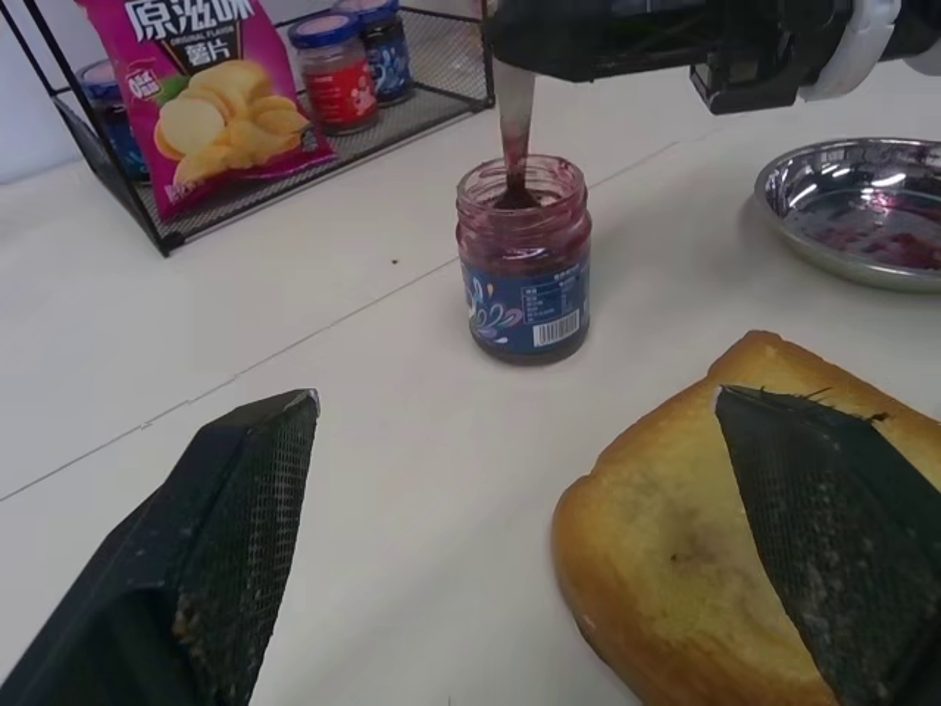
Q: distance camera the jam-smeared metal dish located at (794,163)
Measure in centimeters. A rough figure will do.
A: It's about 34 cm away.
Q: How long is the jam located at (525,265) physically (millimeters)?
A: around 86 mm
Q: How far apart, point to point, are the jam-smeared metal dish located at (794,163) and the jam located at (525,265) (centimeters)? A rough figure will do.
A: About 21 cm, straight-line.
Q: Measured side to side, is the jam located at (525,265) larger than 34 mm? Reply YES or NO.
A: YES
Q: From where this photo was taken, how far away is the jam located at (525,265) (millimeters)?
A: 231 mm from the camera.
